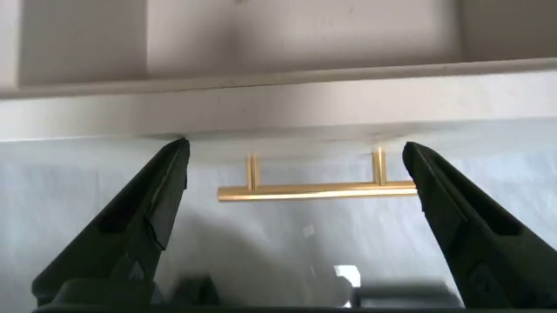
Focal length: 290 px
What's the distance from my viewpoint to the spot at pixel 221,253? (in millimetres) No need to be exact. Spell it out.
Two hundred seventy-four millimetres.
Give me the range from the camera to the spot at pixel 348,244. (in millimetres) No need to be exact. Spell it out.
Two hundred sixty-six millimetres.
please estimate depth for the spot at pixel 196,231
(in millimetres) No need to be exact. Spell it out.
Two hundred seventy-six millimetres.
